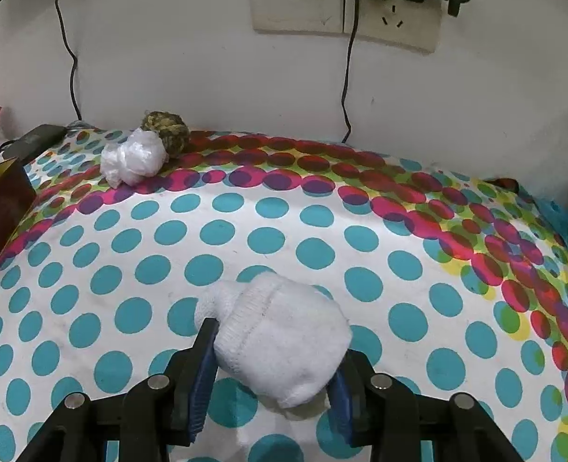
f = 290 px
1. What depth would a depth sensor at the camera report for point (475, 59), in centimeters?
18.9 cm
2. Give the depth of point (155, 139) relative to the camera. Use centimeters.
22.4 cm
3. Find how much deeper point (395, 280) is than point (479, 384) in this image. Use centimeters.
5.3 cm
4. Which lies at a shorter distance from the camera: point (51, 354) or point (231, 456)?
point (231, 456)
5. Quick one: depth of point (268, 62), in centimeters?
25.6 cm
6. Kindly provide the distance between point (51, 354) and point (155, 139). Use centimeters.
18.6 cm
